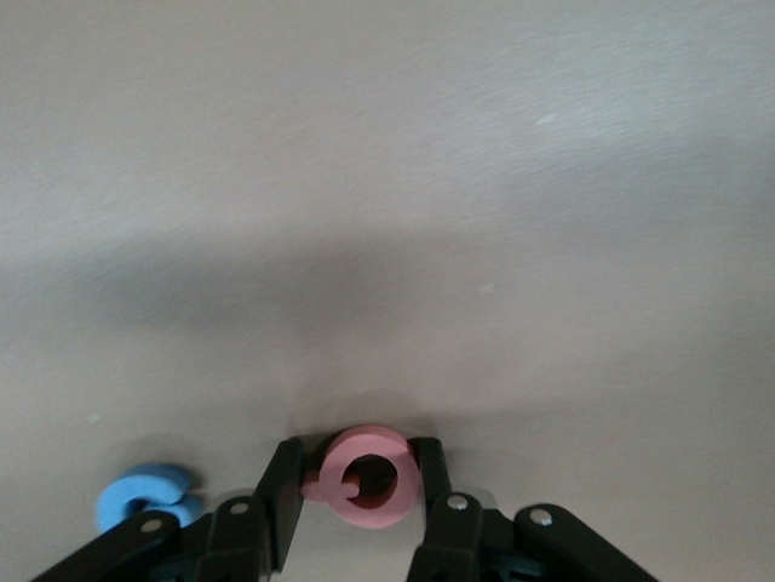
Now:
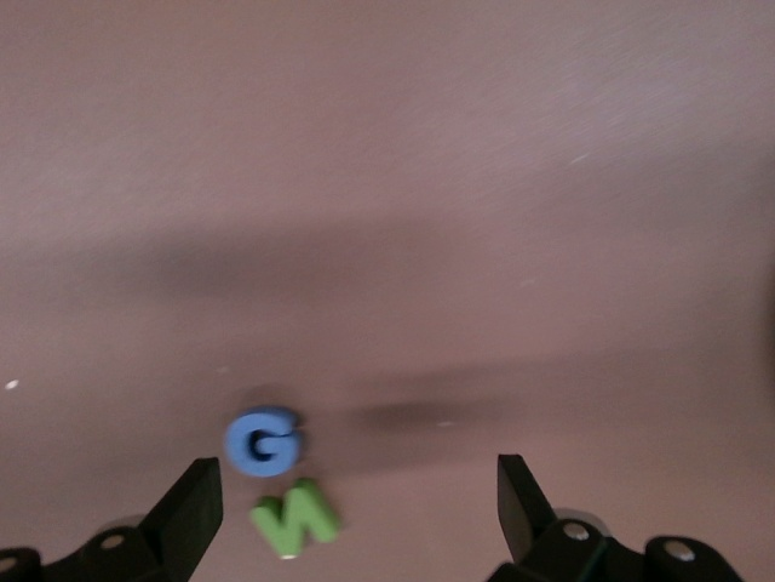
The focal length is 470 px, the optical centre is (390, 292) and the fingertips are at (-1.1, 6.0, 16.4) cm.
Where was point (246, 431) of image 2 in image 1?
[125, 498]
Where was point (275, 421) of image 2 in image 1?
[160, 484]
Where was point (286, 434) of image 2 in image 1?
[175, 502]
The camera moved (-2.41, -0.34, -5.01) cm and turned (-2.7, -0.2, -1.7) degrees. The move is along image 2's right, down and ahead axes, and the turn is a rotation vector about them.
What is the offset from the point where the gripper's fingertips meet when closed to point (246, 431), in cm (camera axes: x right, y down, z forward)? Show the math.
Same point in image 1: (125, 498)
Lens distortion: small
With the camera's turn undone = (125, 498) rotated by (2.7, 0.2, 1.7) degrees = (127, 464)
Disparity in x = 127 − 246 = -119 px
Pixels from centre = 127 − 390 = -263 px
Depth = (focal length × move right − pixels from centre × move ahead) ÷ disparity = (470 × (-2.41) − (-263) × (-5.01)) ÷ (-119) = (-1132.7 − 1317.63) ÷ (-119) = -2450.33 ÷ (-119) = 20.6 cm
Right of the camera = (x − centre x) × depth ÷ focal length = (246 − 390) × 20.6 ÷ 470 = -6.3 cm
Down from the camera = (y − centre y) × depth ÷ focal length = (431 − 292) × 20.6 ÷ 470 = 6.1 cm
Offset = (right, down, depth) − fingertips = (-6.3, 6.1, 20.6) − (-1.1, 6.0, 16.4) = (-5.2, 0.1, 4.2) cm
Would closing now pinch that exact spot? no
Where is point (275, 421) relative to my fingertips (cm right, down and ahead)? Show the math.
Same point in image 1: (160, 484)
Lens distortion: small
With the camera's turn undone = (160, 484) rotated by (2.7, 0.2, 1.7) degrees = (161, 452)
Disparity in x = 161 − 275 = -114 px
Pixels from centre = 161 − 390 = -229 px
Depth = (focal length × move right − pixels from centre × move ahead) ÷ disparity = (470 × (-2.41) − (-229) × (-5.01)) ÷ (-114) = (-1132.7 − 1147.29) ÷ (-114) = -2279.99 ÷ (-114) = 20.0 cm
Right of the camera = (x − centre x) × depth ÷ focal length = (275 − 390) × 20.0 ÷ 470 = -4.9 cm
Down from the camera = (y − centre y) × depth ÷ focal length = (421 − 292) × 20.0 ÷ 470 = 5.5 cm
Offset = (right, down, depth) − fingertips = (-4.9, 5.5, 20.0) − (-1.1, 6.0, 16.4) = (-3.8, -0.5, 3.6) cm
Would closing now pinch that exact spot? no
